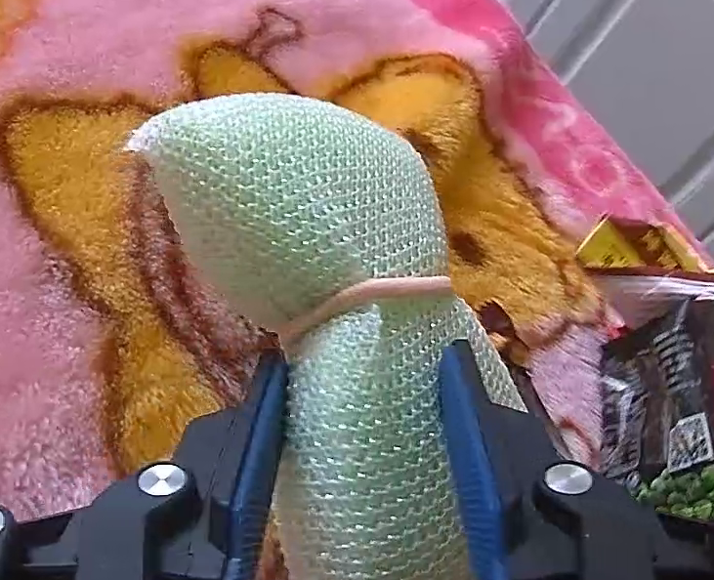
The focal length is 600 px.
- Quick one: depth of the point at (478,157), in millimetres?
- 251mm
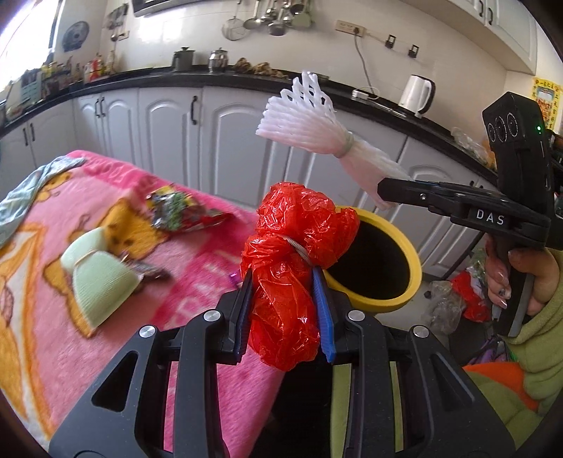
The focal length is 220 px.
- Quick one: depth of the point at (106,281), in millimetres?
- 170mm
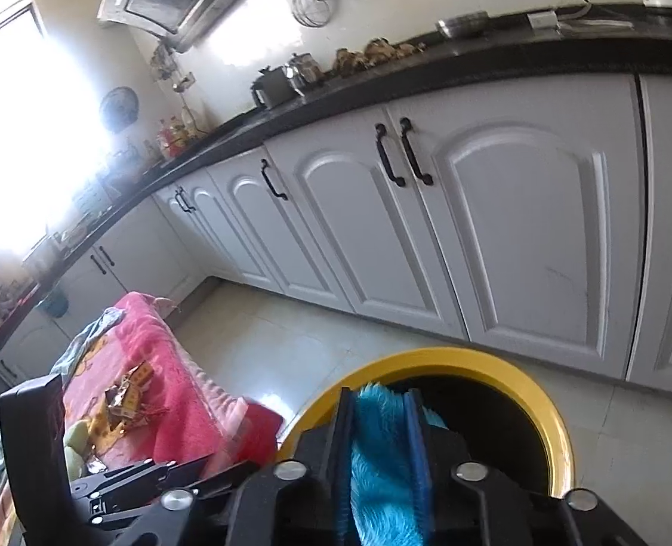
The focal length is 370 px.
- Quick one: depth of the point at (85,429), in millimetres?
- 418mm
